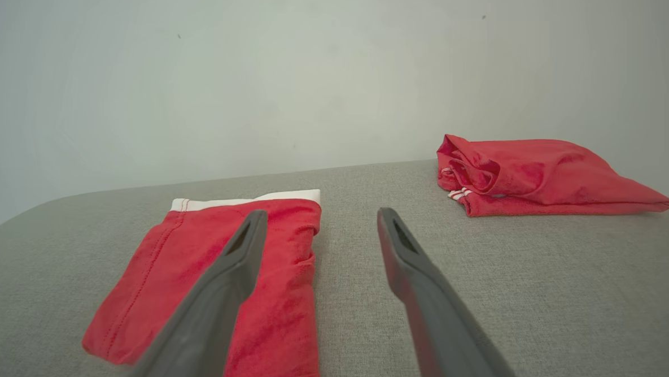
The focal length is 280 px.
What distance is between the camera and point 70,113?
2.006 feet

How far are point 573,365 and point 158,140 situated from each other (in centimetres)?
74.8

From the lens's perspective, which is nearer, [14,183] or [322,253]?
[322,253]

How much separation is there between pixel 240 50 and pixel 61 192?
0.644 metres

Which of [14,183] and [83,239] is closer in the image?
[83,239]

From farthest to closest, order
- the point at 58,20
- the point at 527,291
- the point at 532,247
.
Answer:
the point at 58,20 > the point at 532,247 > the point at 527,291

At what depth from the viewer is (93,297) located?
0.846 feet

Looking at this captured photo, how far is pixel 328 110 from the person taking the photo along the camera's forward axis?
0.572 metres

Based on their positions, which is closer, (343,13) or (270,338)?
(270,338)

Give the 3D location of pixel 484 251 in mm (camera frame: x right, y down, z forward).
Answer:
(135, 57, 252)

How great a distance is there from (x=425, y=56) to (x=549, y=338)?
47.9 cm

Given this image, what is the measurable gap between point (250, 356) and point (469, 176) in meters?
0.276

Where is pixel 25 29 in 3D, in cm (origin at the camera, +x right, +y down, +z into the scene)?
(-64.6, -33.4, 53.2)

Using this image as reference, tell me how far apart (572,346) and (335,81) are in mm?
506

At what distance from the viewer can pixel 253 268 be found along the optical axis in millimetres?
89

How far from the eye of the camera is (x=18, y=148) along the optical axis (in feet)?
2.183

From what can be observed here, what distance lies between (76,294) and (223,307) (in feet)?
1.005

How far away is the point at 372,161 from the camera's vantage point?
2.030 ft

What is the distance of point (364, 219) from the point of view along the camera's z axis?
312 mm

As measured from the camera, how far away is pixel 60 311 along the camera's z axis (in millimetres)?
249

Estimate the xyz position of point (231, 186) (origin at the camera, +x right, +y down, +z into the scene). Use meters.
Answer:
(-0.165, -0.003, 0.443)

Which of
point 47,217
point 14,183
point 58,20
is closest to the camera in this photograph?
point 47,217

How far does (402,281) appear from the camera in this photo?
8.2cm
